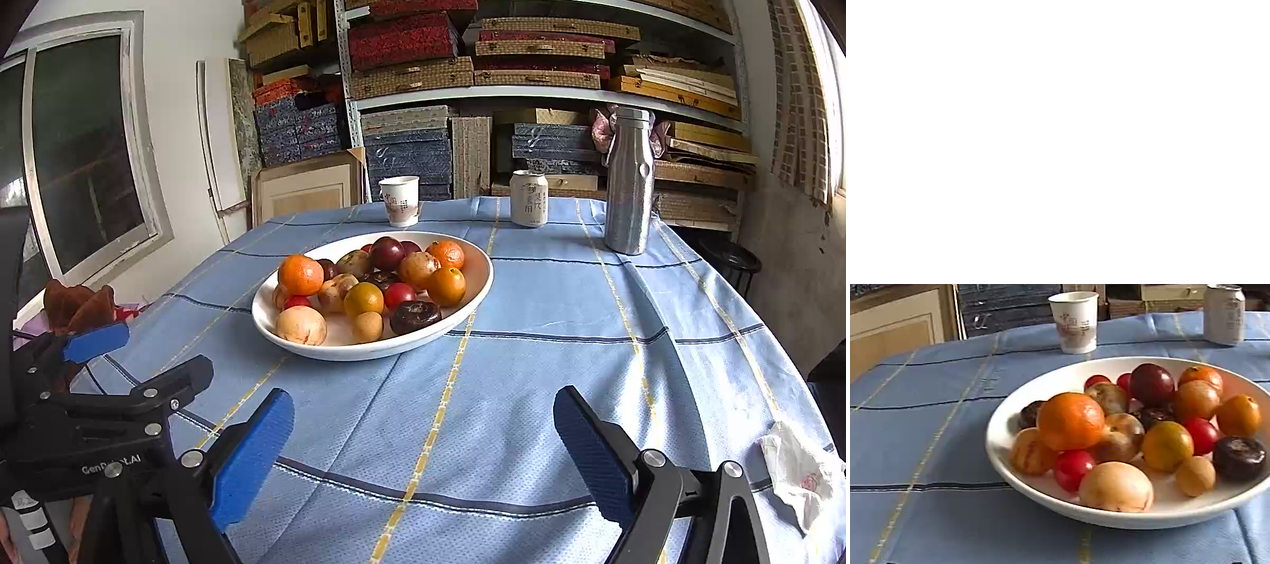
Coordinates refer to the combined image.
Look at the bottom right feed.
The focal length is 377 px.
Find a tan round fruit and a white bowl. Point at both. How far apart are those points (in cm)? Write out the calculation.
Tan round fruit: pixel (1116, 487), depth: about 22.1 cm
White bowl: pixel (1177, 513), depth: about 20.3 cm
Offset across the image: about 3.5 cm
Depth offset = 22.1 - 20.3 = 1.8 cm
Straight-line distance = sqrt(offset across the image^2 + depth offset^2) = sqrt(3.5^2 + 1.8^2) = 3.9 cm
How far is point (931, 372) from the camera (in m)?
0.551
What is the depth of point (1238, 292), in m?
0.467
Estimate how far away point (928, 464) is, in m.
0.344
